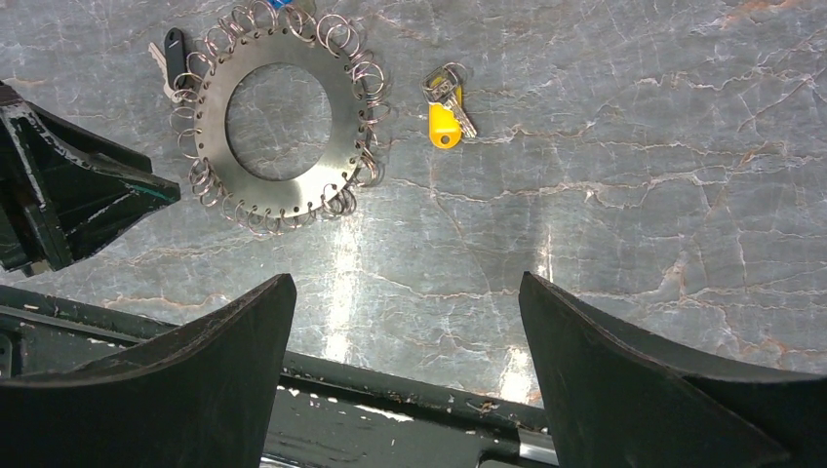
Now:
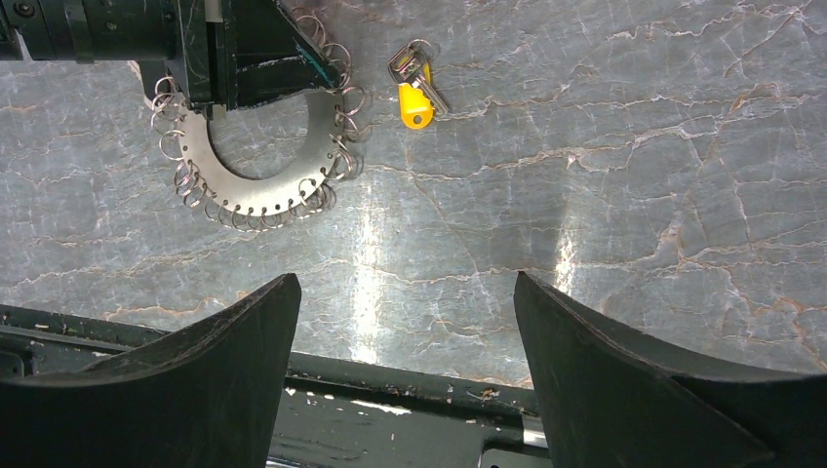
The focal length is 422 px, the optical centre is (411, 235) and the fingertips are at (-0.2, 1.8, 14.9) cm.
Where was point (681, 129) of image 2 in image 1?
[694, 175]
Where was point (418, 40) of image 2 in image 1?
[453, 63]
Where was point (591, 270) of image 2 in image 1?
[598, 299]
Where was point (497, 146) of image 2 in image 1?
[520, 174]
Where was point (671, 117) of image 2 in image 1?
[686, 163]
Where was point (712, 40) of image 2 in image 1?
[730, 96]
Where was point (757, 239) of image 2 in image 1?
[752, 283]
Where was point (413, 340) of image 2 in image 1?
[422, 352]
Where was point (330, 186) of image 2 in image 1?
[351, 192]
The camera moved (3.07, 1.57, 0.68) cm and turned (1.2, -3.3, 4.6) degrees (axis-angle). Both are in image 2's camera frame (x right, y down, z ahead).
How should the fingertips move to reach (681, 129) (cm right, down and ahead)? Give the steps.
Match in image 1: (694, 175)
Lens distortion: small
With the camera's turn undone = (694, 175) rotated by (-1.2, 3.3, -4.6) degrees = (724, 157)
Disparity in x = 724 - 681 = 43 px
Pixels from centre = 724 - 411 = 313 px
Depth = (focal length · move right - pixels from centre · move ahead) / disparity = (422 · 3.07 - 313 · 0.68) / 43 = (1295.54 - 212.84) / 43 = 1082.7 / 43 = 25.2 cm
Right of the camera ≈ 16.3 cm
Down from the camera ≈ -6.4 cm
From the fingertips = (right, down, depth) - fingertips = (16.3, -6.4, 25.2) - (-0.2, 1.8, 14.9) = (16.5, -8.2, 10.3) cm
Between the fingers? no
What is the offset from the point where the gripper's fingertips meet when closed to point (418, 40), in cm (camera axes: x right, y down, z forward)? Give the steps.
Match in image 1: (453, 63)
Lens distortion: small
With the camera's turn undone = (453, 63) rotated by (-1.2, 3.3, -4.6) degrees = (464, 68)
Disparity in x = 464 - 418 = 46 px
Pixels from centre = 464 - 411 = 53 px
Depth = (focal length · move right - pixels from centre · move ahead) / disparity = (422 · 3.07 - 53 · 0.68) / 46 = (1295.54 - 36.04) / 46 = 1259.5 / 46 = 27.4 cm
Right of the camera = (x - centre x) · depth / focal length = (418 - 411) · 27.4 / 422 = 0.5 cm
Down from the camera = (y - centre y) · depth / focal length = (40 - 235) · 27.4 / 422 = -12.7 cm
From the fingertips = (right, down, depth) - fingertips = (0.5, -12.7, 27.4) - (-0.2, 1.8, 14.9) = (0.7, -14.5, 12.5) cm
Between the fingers? no
